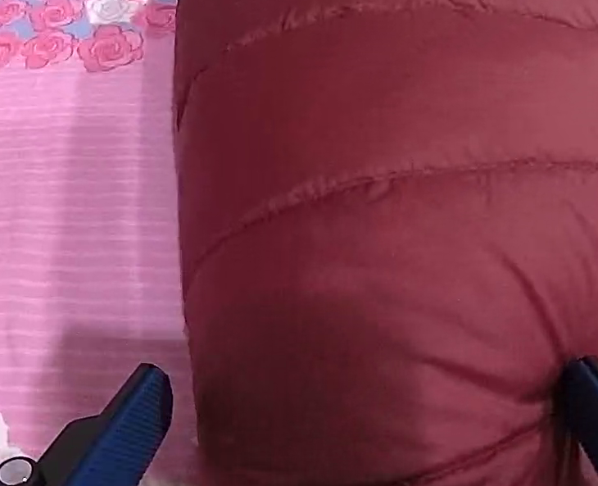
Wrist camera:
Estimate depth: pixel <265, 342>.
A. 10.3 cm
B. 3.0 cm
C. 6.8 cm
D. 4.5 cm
A

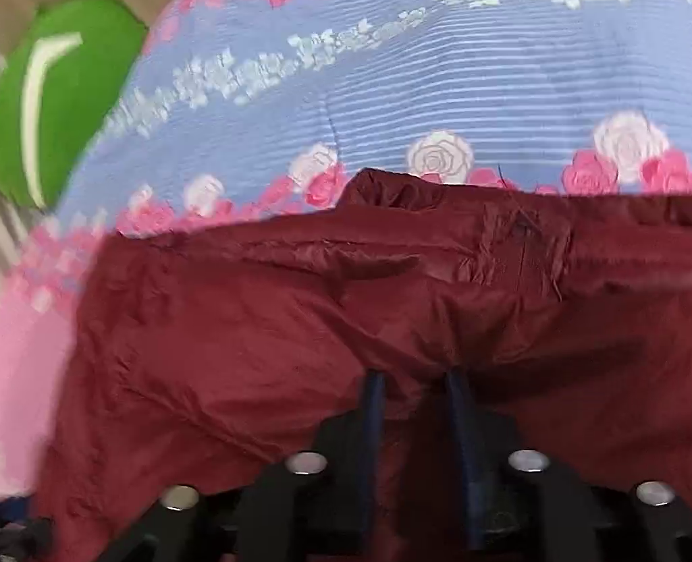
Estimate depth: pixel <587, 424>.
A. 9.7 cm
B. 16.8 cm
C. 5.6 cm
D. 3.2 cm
A

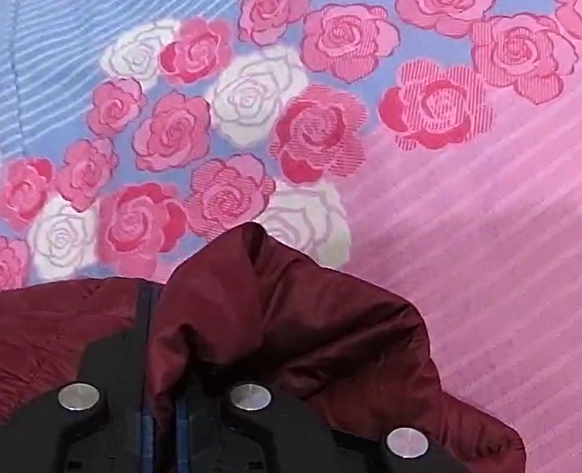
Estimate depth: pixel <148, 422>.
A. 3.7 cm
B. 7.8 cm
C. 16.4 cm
B

